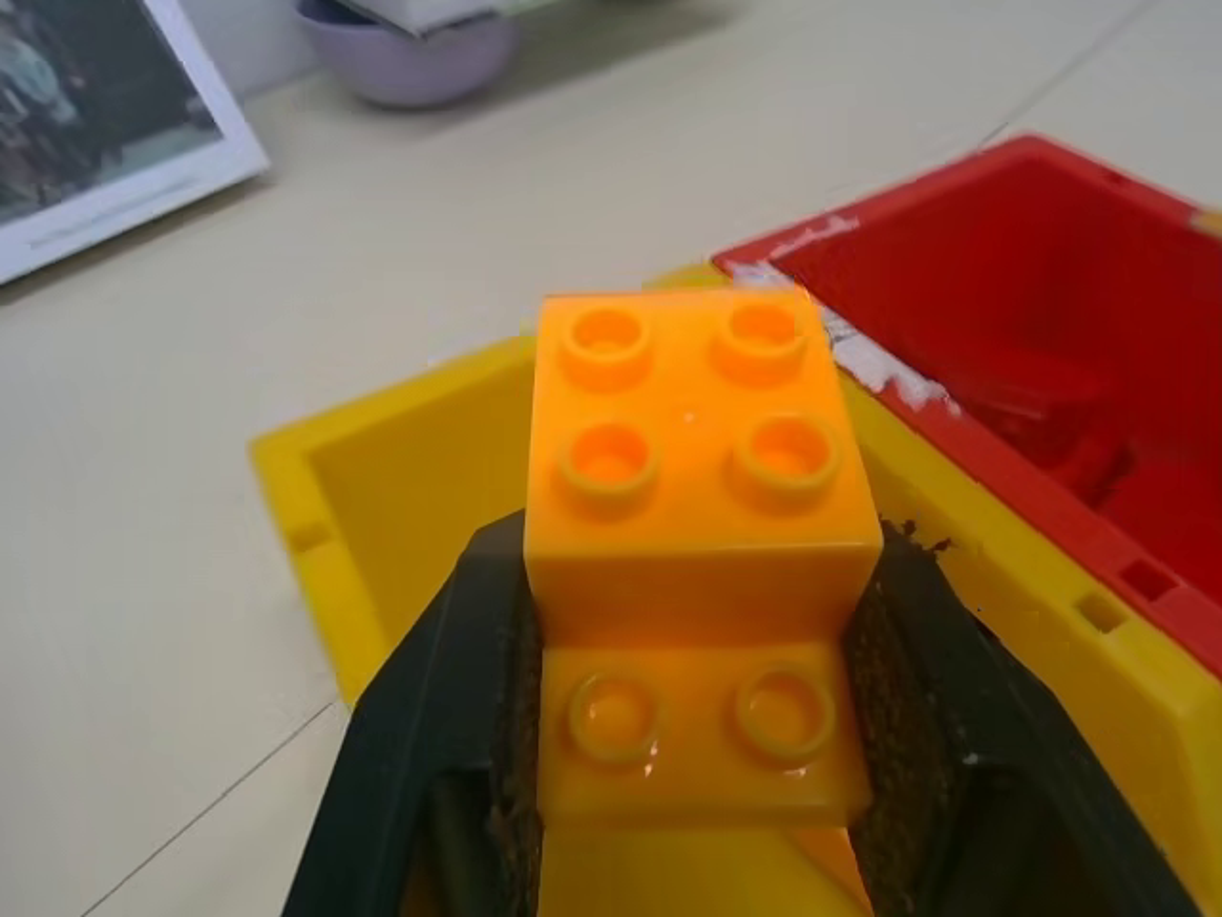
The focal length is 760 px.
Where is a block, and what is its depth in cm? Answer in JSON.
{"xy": [688, 518], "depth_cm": 7.3}
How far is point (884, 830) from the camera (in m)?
0.07
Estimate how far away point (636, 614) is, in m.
0.08
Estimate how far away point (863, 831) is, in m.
0.07
